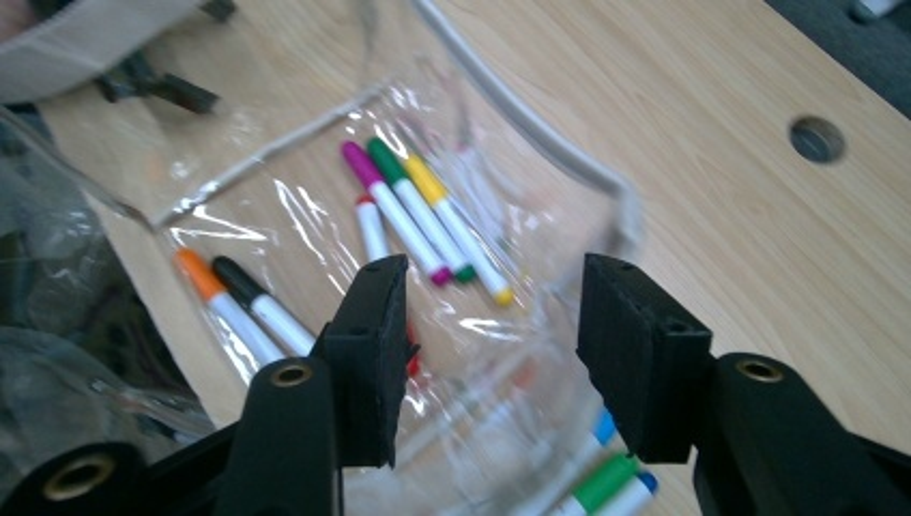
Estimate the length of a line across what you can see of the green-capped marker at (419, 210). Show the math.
True size ~ 13.3 cm
Edge pixels: (371, 139), (468, 281)
Apparent size = sqrt((468 - 371)**2 + (281 - 139)**2) = 172 px
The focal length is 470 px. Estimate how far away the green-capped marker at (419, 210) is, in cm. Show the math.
Distance = focal length * true size / apparent size = 470 * 13.3 / 172 = 36.3 cm
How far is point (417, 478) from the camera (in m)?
0.292
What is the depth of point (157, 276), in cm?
32.6
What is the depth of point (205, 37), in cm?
40.2
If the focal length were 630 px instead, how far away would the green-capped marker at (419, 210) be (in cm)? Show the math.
Distance = focal length * true size / apparent size = 630 * 13.3 / 172 = 48.7 cm
